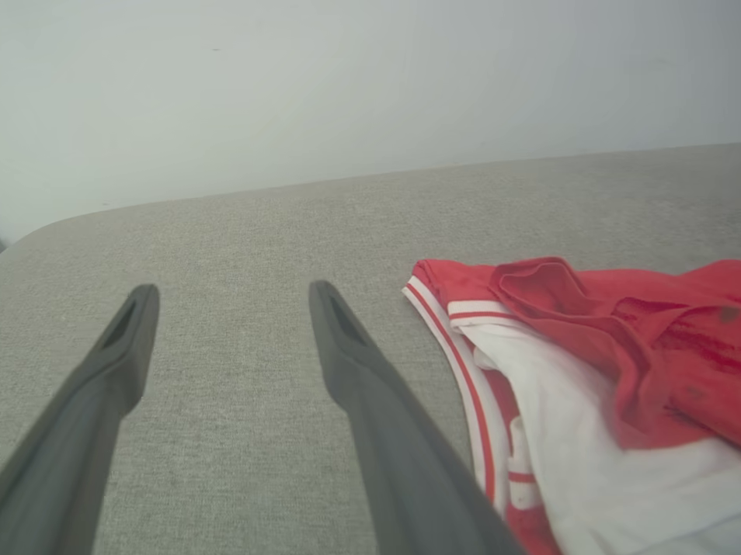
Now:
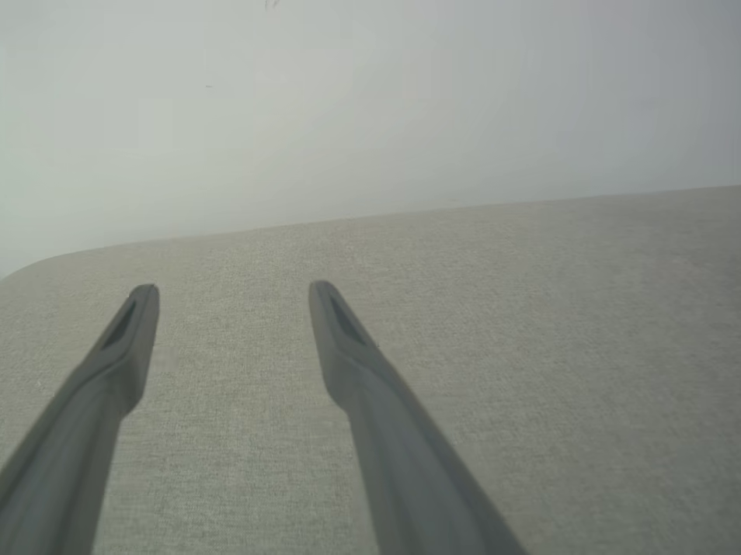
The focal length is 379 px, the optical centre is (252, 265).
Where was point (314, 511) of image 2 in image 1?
[313, 408]
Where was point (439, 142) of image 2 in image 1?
[442, 103]
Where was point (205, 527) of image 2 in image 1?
[217, 422]
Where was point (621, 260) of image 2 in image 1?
[610, 205]
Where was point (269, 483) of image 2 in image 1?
[274, 388]
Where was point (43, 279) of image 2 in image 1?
[60, 234]
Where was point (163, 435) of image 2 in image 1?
[178, 353]
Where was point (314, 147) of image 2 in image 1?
[319, 109]
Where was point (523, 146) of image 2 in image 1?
[525, 106]
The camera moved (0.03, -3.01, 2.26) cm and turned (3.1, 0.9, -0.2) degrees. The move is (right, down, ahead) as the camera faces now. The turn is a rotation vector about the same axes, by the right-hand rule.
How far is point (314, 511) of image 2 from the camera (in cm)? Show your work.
Match in image 1: (313, 408)
Lens distortion: small
Without the rotation = (313, 408) rotated by (-3.1, -0.9, 0.2) degrees = (308, 432)
Parallax in y = 432 - 511 = -79 px
Pixels from centre = 432 - 265 = 167 px
Depth = (focal length * move down - pixels from centre * move ahead) / parallax = (379 * (-3.01) - 167 * 2.26) / (-79) = (-1140.79 - 377.42) / (-79) = -1518.21 / (-79) = 19.2 cm
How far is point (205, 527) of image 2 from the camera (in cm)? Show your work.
Match in image 1: (217, 422)
Lens distortion: small
Without the rotation = (217, 422) rotated by (-3.1, -0.9, 0.2) degrees = (209, 447)
Parallax in y = 447 - 527 = -80 px
Pixels from centre = 447 - 265 = 182 px
Depth = (focal length * move down - pixels from centre * move ahead) / parallax = (379 * (-3.01) - 182 * 2.26) / (-80) = (-1140.79 - 411.32) / (-80) = -1552.11 / (-80) = 19.4 cm
